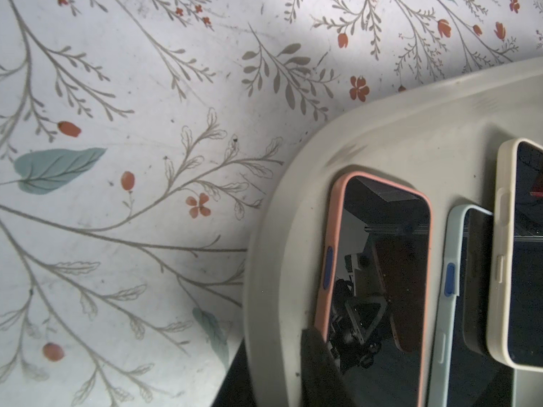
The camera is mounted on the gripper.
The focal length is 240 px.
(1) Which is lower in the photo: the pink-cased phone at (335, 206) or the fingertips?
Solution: In the photo, the fingertips appear lower than the pink-cased phone at (335, 206).
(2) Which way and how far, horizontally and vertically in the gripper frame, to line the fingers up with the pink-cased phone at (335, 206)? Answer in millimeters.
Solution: Go 30 millimeters right and 29 millimeters up.
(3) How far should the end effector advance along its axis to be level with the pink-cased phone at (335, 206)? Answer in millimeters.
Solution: Something like 50 millimeters.
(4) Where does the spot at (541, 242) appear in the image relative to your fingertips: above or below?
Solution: In the image, the spot at (541, 242) is above the fingertips.
